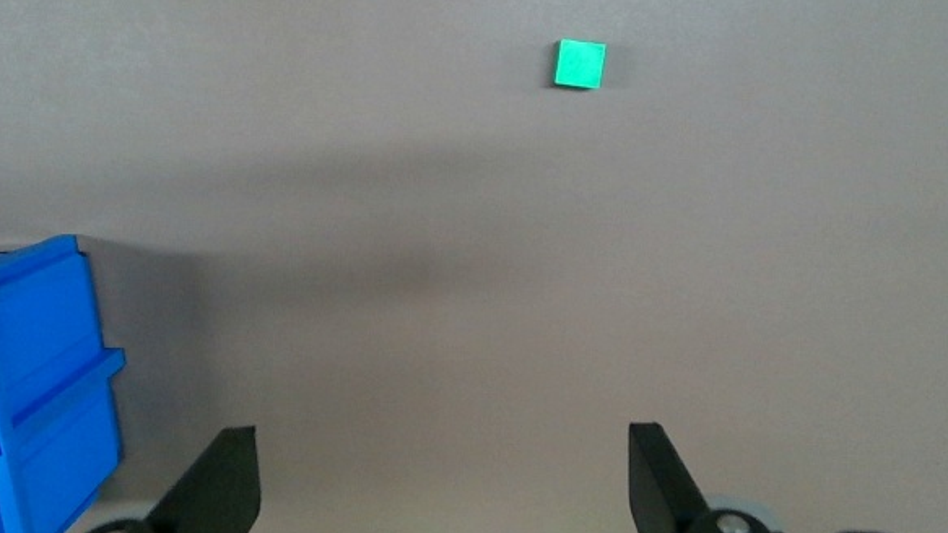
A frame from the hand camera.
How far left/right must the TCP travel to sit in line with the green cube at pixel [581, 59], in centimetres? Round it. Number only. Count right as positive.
9

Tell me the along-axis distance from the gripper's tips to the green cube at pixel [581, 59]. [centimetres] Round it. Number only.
35

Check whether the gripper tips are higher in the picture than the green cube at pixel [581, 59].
no

